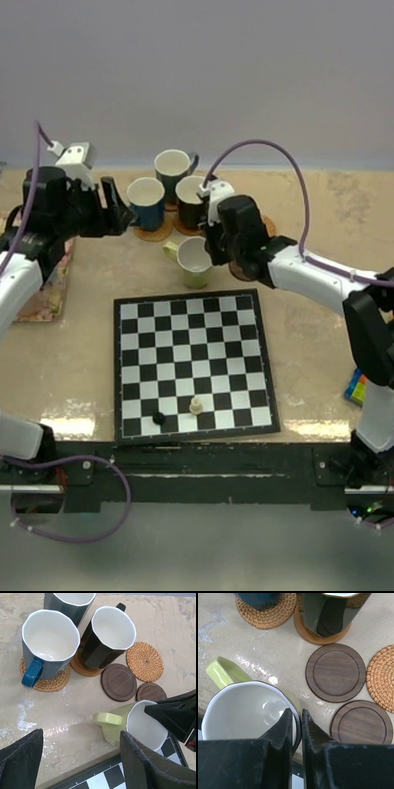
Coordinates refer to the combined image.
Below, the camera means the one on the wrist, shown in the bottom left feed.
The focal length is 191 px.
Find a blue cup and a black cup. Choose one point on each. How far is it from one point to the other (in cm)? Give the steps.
Blue cup: pixel (49, 635), depth: about 28.9 cm
Black cup: pixel (107, 632), depth: about 33.7 cm
Gap in the image plane: about 9.6 cm
Depth gap = 33.7 - 28.9 = 4.8 cm
Total distance = sqrt(gap in the image plane^2 + depth gap^2) = sqrt(9.6^2 + 4.8^2) = 10.7 cm
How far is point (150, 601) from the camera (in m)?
0.541
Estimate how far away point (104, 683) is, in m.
0.414
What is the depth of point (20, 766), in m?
0.099
